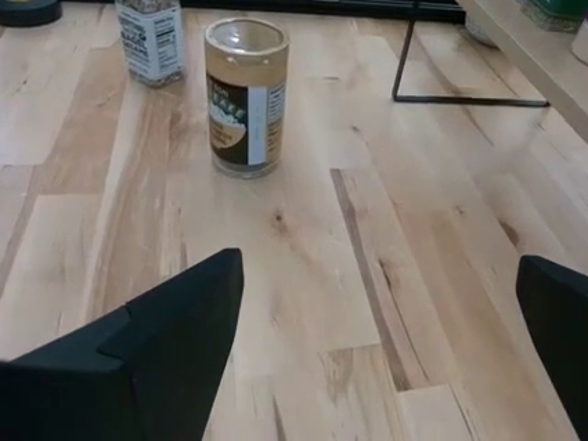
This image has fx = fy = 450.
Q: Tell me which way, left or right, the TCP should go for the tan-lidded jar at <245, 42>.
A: Left.
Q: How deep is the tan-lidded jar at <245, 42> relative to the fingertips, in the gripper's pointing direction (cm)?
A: 24.5 cm.
